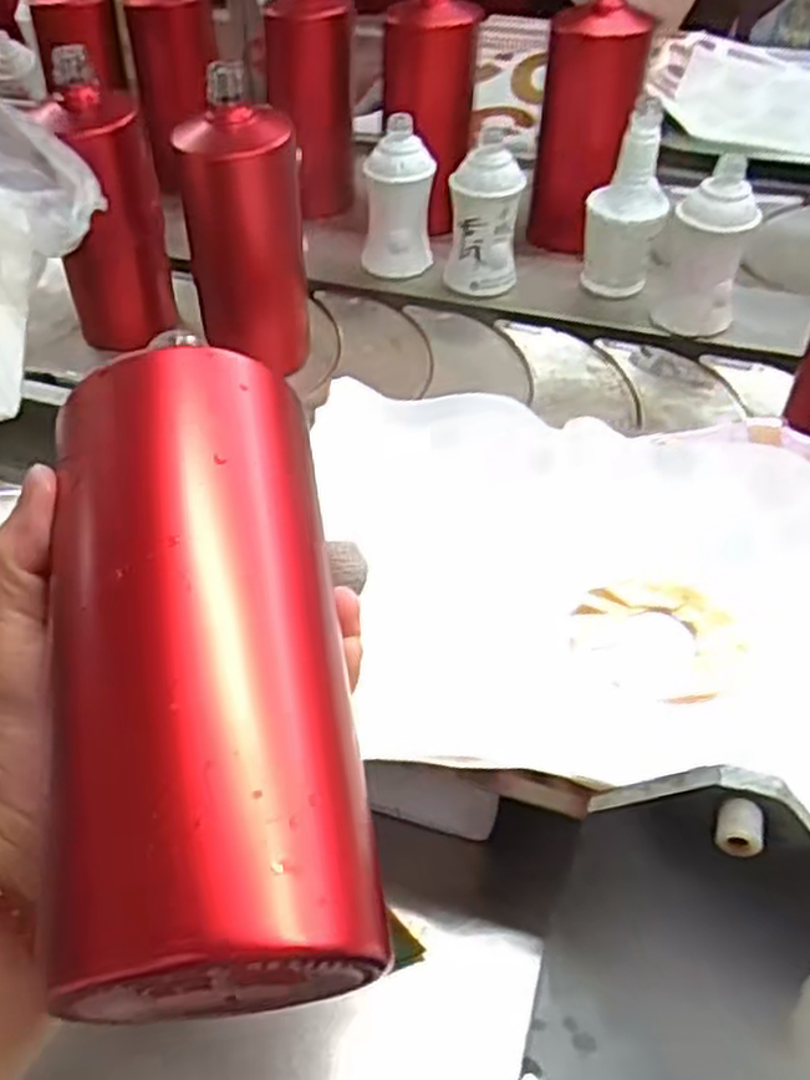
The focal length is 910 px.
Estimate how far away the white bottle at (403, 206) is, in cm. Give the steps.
Opposite edges: (401, 112), (397, 281)
Real span ≈ 14.0 cm
Span in the image = sqrt((401 - 397)^2 + (281 - 112)^2) = 169 px
Depth = focal length * real span / span in the image = 910 * 14.0 / 169 = 75.4 cm
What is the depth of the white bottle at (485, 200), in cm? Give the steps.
Opposite edges: (495, 123), (476, 297)
Real span ≈ 14.0 cm
Span in the image = sqrt((495 - 476)^2 + (297 - 123)^2) = 175 px
Depth = focal length * real span / span in the image = 910 * 14.0 / 175 = 72.8 cm
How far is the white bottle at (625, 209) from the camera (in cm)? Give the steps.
Opposite edges: (659, 101), (592, 295)
Real span ≈ 15.8 cm
Span in the image = sqrt((659 - 592)^2 + (295 - 101)^2) = 205 px
Depth = focal length * real span / span in the image = 910 * 15.8 / 205 = 70.1 cm
